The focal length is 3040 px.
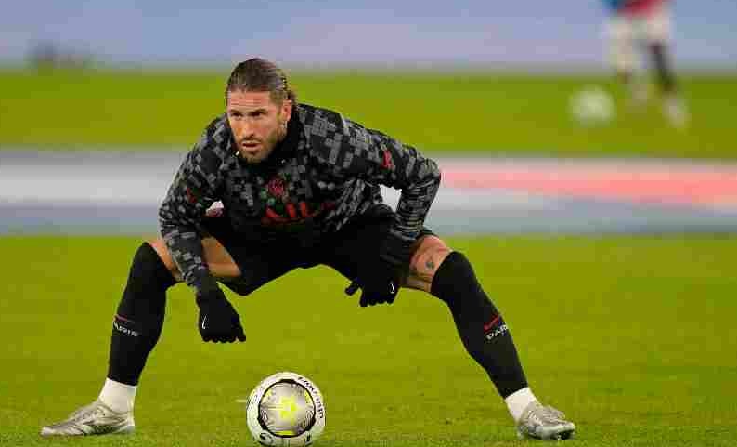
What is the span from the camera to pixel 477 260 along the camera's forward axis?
26.3 metres

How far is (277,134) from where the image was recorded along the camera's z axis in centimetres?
1310

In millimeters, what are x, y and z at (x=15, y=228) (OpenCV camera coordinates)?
(-3444, 45, 29629)

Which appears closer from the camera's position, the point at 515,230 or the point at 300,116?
the point at 300,116

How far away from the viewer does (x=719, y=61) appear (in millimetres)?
74461

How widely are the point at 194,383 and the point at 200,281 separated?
3.42 metres

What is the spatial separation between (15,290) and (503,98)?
1453 inches

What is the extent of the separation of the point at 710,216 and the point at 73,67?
41.0 metres

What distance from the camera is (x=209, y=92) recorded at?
59611 mm

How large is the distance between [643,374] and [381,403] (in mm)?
2092

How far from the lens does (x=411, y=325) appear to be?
2061 centimetres

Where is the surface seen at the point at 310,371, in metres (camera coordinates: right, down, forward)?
(-0.33, 0.84, 17.36)

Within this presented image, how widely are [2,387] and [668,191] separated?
2118cm

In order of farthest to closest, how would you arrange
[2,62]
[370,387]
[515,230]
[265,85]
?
[2,62]
[515,230]
[370,387]
[265,85]

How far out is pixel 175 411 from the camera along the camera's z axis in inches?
597

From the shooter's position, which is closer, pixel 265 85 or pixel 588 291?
pixel 265 85

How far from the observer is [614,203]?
34.2 metres

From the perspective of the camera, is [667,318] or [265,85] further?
[667,318]

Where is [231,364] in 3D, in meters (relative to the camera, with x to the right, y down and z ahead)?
(-0.80, 0.83, 17.84)

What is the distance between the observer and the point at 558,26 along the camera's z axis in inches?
3044

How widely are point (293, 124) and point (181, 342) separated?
6.14 m

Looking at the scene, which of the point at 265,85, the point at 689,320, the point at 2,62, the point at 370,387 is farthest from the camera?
the point at 2,62

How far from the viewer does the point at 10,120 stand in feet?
172
